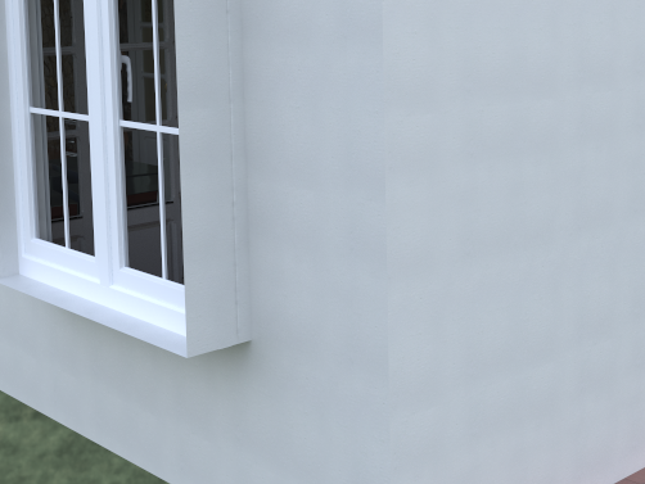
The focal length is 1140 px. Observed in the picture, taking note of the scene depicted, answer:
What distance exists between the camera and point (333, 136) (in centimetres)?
355

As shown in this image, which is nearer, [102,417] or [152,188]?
[102,417]

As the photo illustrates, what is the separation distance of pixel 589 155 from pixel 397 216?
37.6 inches

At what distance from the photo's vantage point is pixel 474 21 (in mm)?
3539

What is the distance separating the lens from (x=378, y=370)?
356 centimetres

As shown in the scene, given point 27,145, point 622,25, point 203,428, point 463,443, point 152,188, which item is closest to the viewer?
point 463,443

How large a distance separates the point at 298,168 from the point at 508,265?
0.78 m

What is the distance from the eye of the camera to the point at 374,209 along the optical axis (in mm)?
3452

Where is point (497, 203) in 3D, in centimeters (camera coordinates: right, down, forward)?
(58, -12, 374)

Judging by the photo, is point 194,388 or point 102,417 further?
point 102,417

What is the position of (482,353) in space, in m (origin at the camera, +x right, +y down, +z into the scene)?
(0.53, 0.37, 3.80)

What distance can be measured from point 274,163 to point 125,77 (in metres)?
2.57

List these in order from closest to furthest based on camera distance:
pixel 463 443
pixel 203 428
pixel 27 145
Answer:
pixel 463 443 < pixel 203 428 < pixel 27 145

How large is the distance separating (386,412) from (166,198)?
3143mm

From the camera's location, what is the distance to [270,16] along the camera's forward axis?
369 centimetres

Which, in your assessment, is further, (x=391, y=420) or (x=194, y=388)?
(x=194, y=388)

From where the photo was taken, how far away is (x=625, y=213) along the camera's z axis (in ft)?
13.8

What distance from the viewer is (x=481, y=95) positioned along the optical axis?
3609 millimetres

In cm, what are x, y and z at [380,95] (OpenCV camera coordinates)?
(17, -43, 335)

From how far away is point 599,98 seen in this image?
158 inches

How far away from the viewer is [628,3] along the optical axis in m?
4.05

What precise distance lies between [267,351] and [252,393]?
0.20 metres

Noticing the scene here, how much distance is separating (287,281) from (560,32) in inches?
49.6
